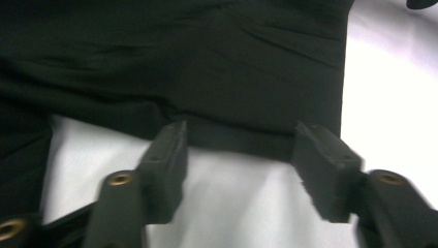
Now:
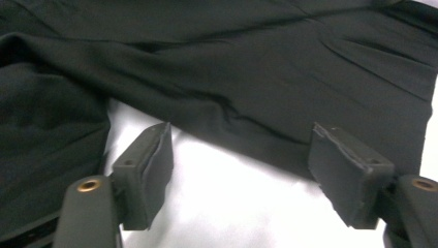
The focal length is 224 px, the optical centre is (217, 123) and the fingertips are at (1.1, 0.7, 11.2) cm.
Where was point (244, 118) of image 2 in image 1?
[183, 112]
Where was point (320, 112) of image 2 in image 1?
[254, 93]
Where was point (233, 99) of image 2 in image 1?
[170, 97]
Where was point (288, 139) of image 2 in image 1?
[233, 126]
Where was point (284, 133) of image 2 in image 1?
[228, 121]
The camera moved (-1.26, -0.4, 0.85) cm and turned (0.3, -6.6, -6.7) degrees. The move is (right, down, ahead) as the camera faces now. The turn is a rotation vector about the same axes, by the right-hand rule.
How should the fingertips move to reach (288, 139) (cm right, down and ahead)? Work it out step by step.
Match in image 1: (233, 126)
Lens distortion: small
Corrected for the turn = (233, 126) rotated by (-0.3, 6.6, 6.7) degrees = (259, 131)
Parallax in x = 259 - 288 = -29 px
Pixels from centre = 259 - 217 = 42 px
Depth = (focal length · move right - pixels from centre · move ahead) / parallax = (224 · (-1.26) - 42 · 0.85) / (-29) = (-282.24 - 35.7) / (-29) = -317.94 / (-29) = 11.0 cm
Right of the camera = (x - centre x) · depth / focal length = (288 - 217) · 11.0 / 224 = 3.5 cm
Down from the camera = (y - centre y) · depth / focal length = (139 - 123) · 11.0 / 224 = 0.8 cm
From the fingertips = (right, down, depth) - fingertips = (3.5, 0.8, 11.0) - (1.1, 0.7, 11.2) = (2.4, 0.1, -0.2) cm
Between the fingers? maybe
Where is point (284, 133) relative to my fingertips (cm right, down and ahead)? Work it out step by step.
Match in image 1: (228, 121)
Lens distortion: small
Corrected for the turn = (228, 121) rotated by (-0.3, 6.6, 6.7) degrees = (254, 125)
Parallax in x = 254 - 284 = -30 px
Pixels from centre = 254 - 217 = 37 px
Depth = (focal length · move right - pixels from centre · move ahead) / parallax = (224 · (-1.26) - 37 · 0.85) / (-30) = (-282.24 - 31.45) / (-30) = -313.69 / (-30) = 10.5 cm
Right of the camera = (x - centre x) · depth / focal length = (284 - 217) · 10.5 / 224 = 3.1 cm
Down from the camera = (y - centre y) · depth / focal length = (133 - 123) · 10.5 / 224 = 0.5 cm
From the fingertips = (right, down, depth) - fingertips = (3.1, 0.5, 10.5) - (1.1, 0.7, 11.2) = (2.0, -0.2, -0.7) cm
Between the fingers? maybe
